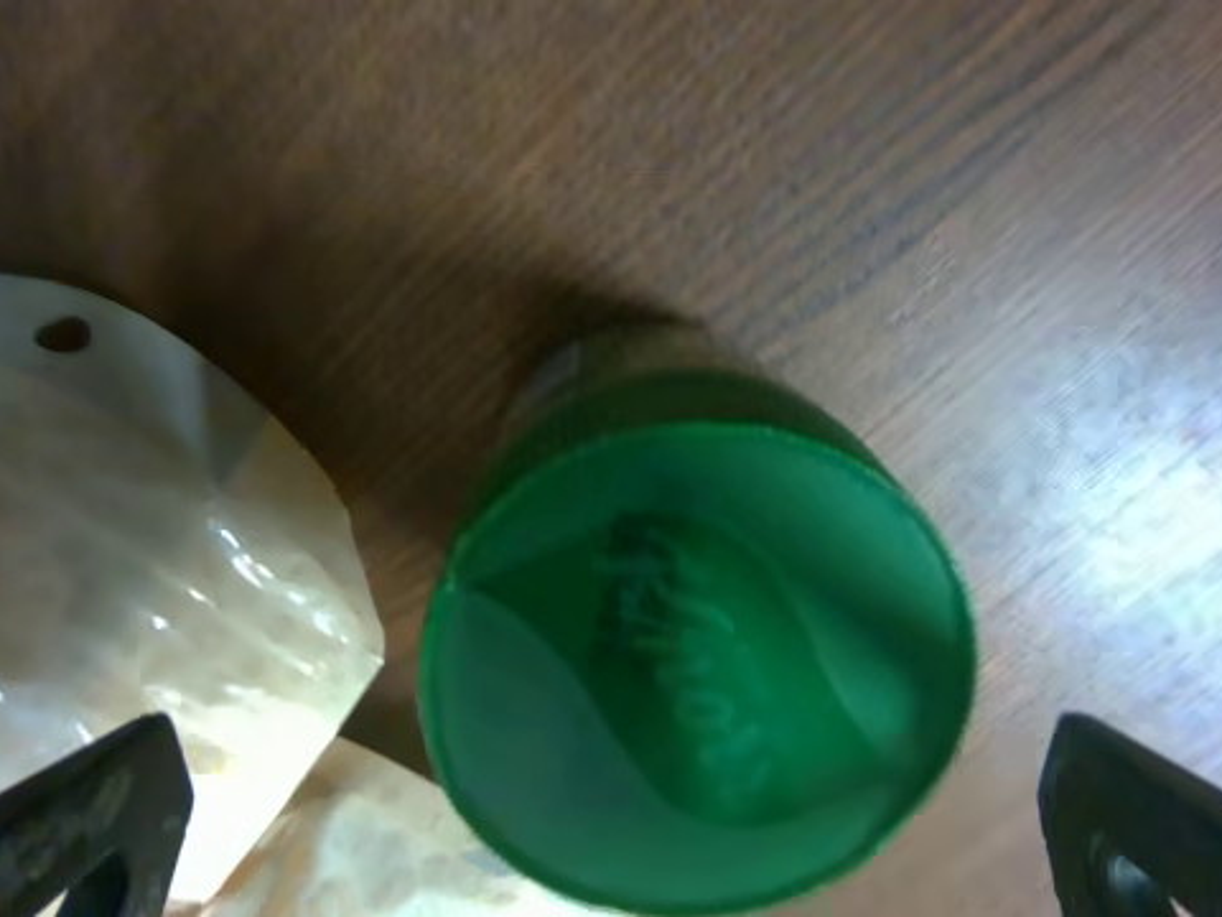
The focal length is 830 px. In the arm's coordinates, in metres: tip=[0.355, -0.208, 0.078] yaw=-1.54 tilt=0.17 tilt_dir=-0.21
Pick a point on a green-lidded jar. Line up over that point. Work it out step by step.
Green-lidded jar: at (698, 671)
Where the gripper would land: (618, 734)
Offset right in the picture ≈ 0.009 m
Offset up in the picture ≈ 0.008 m
Picture right, in the arm's axes = (cos(yaw), sin(yaw)) = (cos(-1.54), sin(-1.54)) = (0.031, -1.000)
Picture up, in the arm's axes = (-sin(yaw), cos(yaw)) = (1.000, 0.031)
Move = offset right × picture right + offset up × picture up = 0.009 × (0.031, -1.000) + 0.008 × (1.000, 0.031) = (0.008, -0.009) m
Target = tip + move = (0.355, -0.208) + (0.008, -0.009) = (0.363, -0.217) m
Distance to move = √(0.008² + (-0.009)²) = 0.012 m
Already lined up (within 0.02 m)? 0.012 < 0.02, so yes
